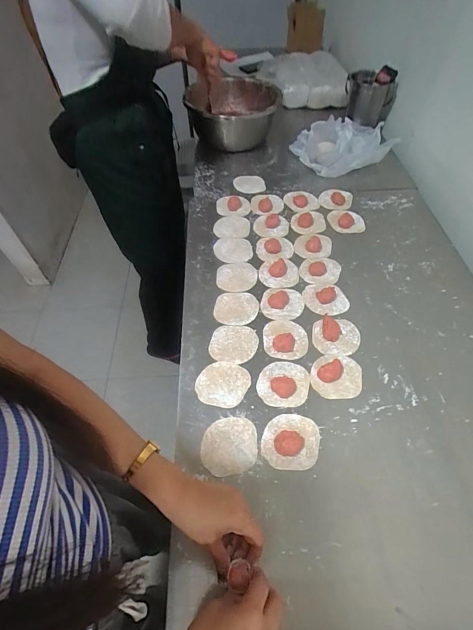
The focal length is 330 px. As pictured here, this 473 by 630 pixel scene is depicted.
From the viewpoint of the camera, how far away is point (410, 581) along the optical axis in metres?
0.399

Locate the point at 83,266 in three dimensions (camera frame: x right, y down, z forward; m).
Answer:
(-0.825, -0.263, 1.763)

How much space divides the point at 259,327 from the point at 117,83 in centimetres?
79.1

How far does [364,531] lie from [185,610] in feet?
0.792

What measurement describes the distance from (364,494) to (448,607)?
13.7 centimetres

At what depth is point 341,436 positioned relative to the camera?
1.634ft

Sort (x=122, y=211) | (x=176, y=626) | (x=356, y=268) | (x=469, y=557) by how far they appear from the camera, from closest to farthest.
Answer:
(x=176, y=626), (x=469, y=557), (x=356, y=268), (x=122, y=211)

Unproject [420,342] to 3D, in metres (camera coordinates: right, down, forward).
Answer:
(0.335, 0.051, 0.593)

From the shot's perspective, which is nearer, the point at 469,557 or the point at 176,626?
the point at 176,626

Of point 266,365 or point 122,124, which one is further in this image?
point 122,124

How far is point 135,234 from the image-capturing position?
110.7 cm

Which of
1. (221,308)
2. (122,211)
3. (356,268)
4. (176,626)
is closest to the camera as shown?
(176,626)

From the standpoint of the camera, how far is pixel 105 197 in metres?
1.036

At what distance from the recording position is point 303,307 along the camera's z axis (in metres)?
0.646

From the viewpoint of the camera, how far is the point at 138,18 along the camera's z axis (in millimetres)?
674

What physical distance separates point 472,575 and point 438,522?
60 mm

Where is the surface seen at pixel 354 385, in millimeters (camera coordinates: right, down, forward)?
(198, 118, 545)

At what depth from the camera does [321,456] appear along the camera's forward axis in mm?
481

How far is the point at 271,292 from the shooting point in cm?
66.9

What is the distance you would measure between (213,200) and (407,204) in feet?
1.641

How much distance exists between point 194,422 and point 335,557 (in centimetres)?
25.7

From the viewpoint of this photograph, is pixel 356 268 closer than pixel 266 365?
No

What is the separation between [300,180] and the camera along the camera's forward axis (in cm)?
89.0
